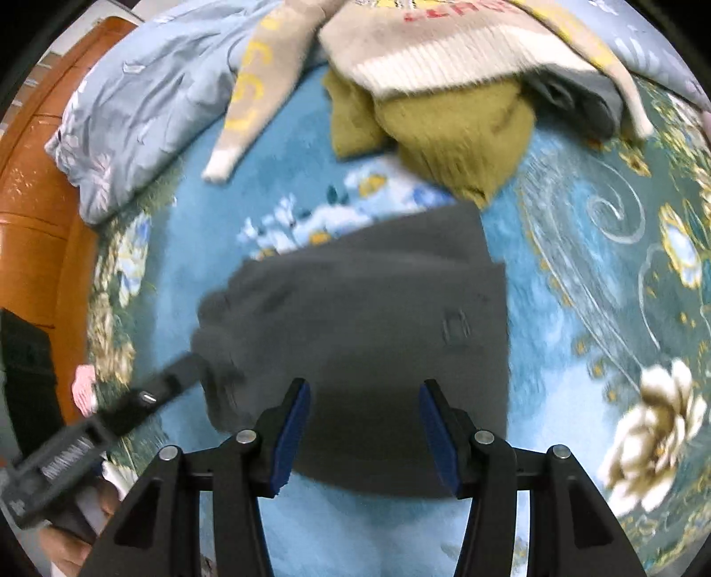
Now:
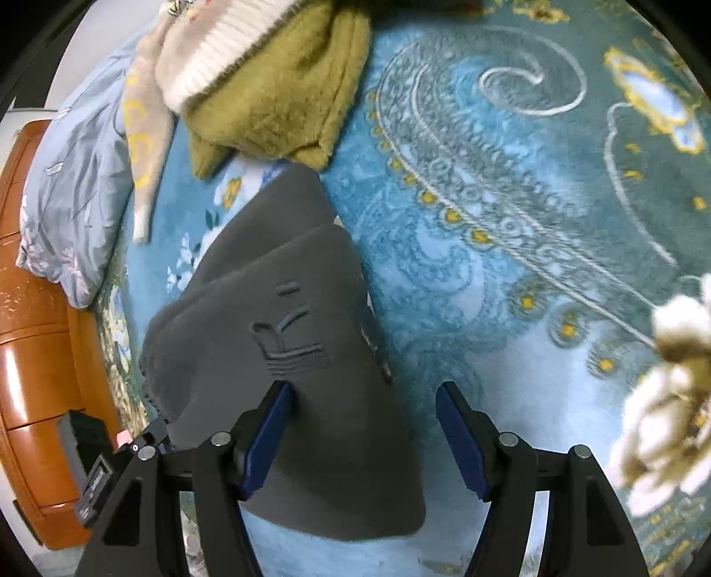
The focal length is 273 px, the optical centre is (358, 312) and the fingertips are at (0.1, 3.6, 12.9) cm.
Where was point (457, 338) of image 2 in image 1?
[538, 358]
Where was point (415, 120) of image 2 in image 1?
[546, 210]
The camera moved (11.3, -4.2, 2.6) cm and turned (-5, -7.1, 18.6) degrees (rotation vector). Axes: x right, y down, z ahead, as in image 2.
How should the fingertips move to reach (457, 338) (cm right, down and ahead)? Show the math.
In image 1: (538, 358)
Lens distortion: too large to triangulate
Depth: about 13.3 cm
Right of the camera: about 5.1 cm
Down from the camera: about 1.4 cm
From the fingertips = (right, down, depth) - fingertips = (5.1, 1.4, 13.3) - (0.1, 3.6, 12.9) = (5.0, -2.2, 0.4) cm
If I closed now, would that point be between the fingertips? no
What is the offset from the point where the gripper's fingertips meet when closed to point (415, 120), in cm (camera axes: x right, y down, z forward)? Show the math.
In image 1: (546, 210)
Lens distortion: too large to triangulate
Depth: about 12.4 cm
Right of the camera: about 3.2 cm
Down from the camera: about -10.9 cm
From the fingertips = (right, down, depth) - fingertips = (3.2, -10.9, 12.4) - (0.1, 3.6, 12.9) = (3.1, -14.5, -0.5) cm
If I closed now, would that point be between the fingertips? no
